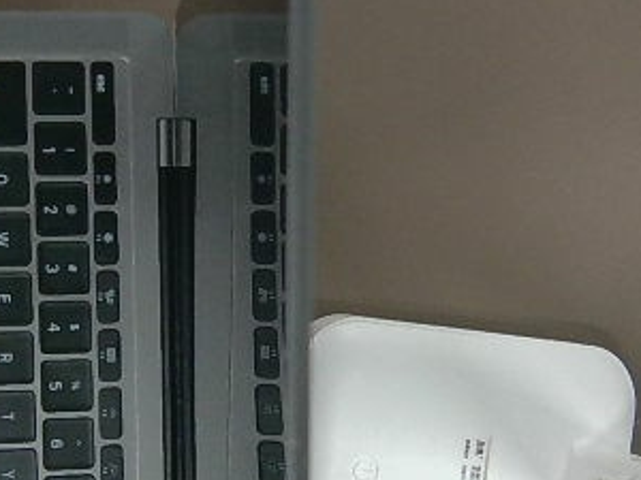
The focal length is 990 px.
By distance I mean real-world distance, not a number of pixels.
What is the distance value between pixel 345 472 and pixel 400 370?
0.156 ft

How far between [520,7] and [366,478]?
0.702 ft

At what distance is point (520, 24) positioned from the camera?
449 millimetres

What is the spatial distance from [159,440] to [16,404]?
0.056 m

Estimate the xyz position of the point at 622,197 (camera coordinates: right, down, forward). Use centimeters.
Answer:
(13.7, -1.9, 47.3)

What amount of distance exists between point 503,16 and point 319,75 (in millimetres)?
93

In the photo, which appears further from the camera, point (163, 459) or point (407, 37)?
point (407, 37)

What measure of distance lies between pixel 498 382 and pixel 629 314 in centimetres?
8.5

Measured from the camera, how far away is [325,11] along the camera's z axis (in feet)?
1.337

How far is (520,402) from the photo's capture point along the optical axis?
1.415ft

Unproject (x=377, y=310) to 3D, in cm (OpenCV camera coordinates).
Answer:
(2.3, 3.0, 41.7)

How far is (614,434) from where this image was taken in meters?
0.448

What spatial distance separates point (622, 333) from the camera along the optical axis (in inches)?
18.58

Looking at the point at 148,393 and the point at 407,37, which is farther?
the point at 407,37

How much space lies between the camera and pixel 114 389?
1.178 ft

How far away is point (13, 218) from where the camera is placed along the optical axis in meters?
0.345

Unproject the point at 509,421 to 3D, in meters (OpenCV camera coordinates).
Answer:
(0.080, 0.077, 0.428)

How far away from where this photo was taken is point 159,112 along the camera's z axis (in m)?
0.367

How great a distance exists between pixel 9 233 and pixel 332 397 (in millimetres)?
142

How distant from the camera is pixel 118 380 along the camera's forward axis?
360 millimetres
